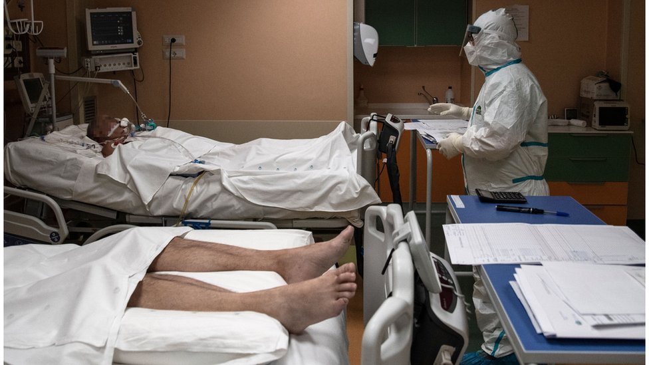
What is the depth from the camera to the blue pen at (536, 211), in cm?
195.5
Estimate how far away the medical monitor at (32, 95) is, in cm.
357.0
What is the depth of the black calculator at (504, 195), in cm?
210.0
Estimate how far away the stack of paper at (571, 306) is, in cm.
121.7
